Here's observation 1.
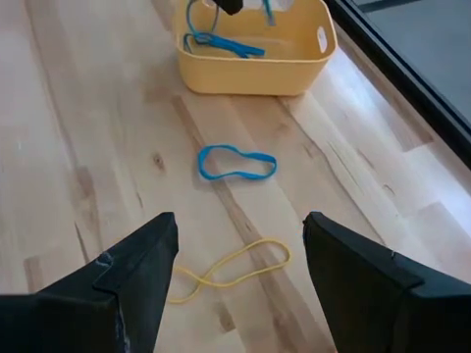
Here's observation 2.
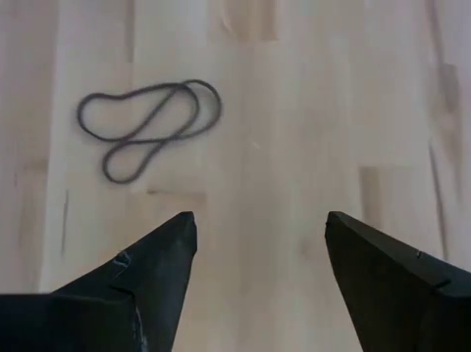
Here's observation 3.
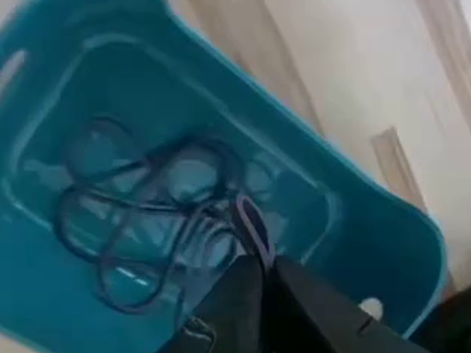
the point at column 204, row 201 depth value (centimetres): 20
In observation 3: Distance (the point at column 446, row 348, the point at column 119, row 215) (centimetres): 16
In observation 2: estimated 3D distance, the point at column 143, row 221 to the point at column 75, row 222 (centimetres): 4
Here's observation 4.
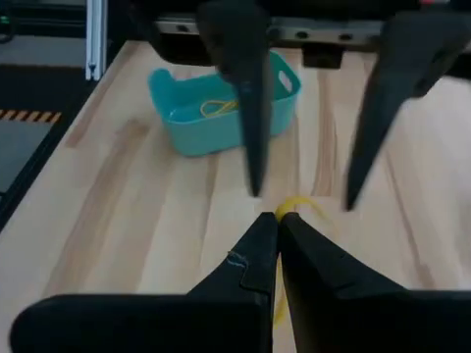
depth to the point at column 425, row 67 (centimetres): 11
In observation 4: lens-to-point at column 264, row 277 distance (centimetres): 6
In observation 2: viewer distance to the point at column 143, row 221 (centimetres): 18
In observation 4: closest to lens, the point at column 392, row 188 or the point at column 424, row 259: point at column 424, row 259
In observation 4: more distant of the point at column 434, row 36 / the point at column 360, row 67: point at column 360, row 67
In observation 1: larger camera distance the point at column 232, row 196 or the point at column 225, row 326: point at column 232, row 196
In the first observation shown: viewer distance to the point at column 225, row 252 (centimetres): 26
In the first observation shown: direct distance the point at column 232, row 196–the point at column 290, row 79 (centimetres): 13
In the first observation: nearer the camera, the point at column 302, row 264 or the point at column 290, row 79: point at column 302, row 264
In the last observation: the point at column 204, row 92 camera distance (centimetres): 40
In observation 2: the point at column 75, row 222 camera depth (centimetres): 18
